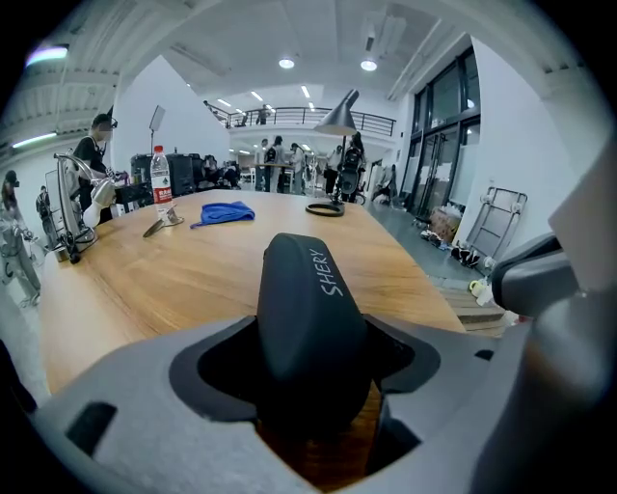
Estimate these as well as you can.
Input: For this image, determine the depth of the point at (406, 168). I need it in m.
Output: 4.14
Input: Could you estimate how far the black case @ (310, 319) is from the camera, in m?
Output: 0.09
Input: What depth would a depth sensor at the camera report for the point at (424, 194), in m?
Output: 3.20
Input: Am I right that the point at (352, 285) is closer to the camera than the point at (370, 117), or not?
Output: Yes.
Input: If I'm looking through this camera, how far away is the point at (416, 297), in m?
Output: 0.17
